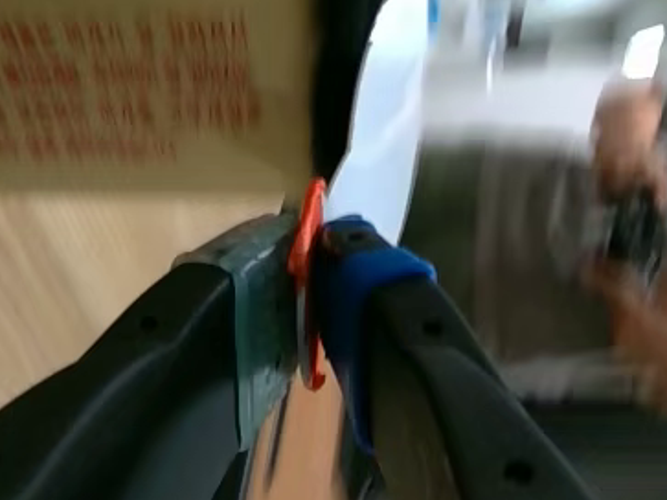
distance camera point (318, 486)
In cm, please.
59.9
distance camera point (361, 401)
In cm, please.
10.1
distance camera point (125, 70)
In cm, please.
14.8
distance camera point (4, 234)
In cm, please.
21.1
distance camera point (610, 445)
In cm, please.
74.8
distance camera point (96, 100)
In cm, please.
15.5
